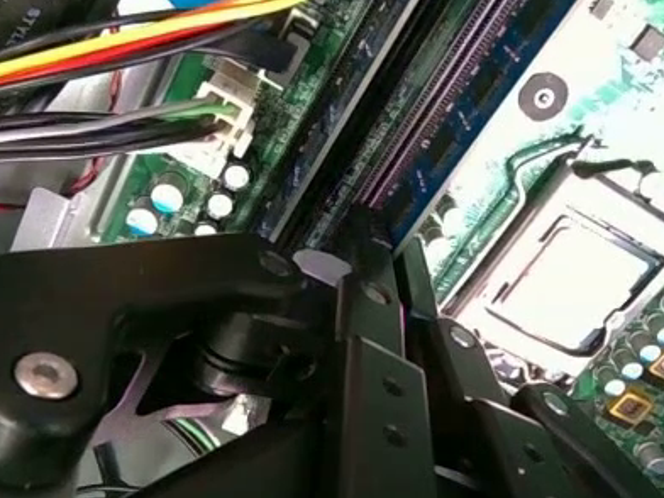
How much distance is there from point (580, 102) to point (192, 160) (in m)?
0.09

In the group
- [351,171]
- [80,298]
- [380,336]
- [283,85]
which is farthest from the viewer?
[351,171]

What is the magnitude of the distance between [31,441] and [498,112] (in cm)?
11.5

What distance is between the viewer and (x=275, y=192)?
0.545ft

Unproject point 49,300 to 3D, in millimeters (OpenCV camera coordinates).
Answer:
(-34, 6, 81)

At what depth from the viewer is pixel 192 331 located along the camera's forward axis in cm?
10.4

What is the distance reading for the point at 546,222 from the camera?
176mm

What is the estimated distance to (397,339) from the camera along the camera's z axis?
11.2 centimetres

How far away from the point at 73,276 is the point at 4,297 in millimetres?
10

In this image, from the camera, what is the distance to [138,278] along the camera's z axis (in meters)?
0.09

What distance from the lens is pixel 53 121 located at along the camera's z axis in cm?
11.7

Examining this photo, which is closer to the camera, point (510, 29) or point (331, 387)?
point (331, 387)

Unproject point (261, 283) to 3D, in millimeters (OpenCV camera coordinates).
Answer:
(-11, 6, 107)

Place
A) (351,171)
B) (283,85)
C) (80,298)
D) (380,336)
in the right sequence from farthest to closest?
(351,171), (283,85), (380,336), (80,298)

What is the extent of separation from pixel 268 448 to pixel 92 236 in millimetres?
128

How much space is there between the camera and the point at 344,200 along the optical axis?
0.559 feet

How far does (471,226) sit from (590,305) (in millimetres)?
42

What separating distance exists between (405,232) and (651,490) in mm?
72

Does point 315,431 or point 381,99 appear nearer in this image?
point 315,431

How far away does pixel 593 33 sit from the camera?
0.520 ft

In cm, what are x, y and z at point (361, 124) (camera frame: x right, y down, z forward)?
(0.7, -3.0, 16.3)

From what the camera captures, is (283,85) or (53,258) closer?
(53,258)

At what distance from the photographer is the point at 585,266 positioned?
0.597 feet
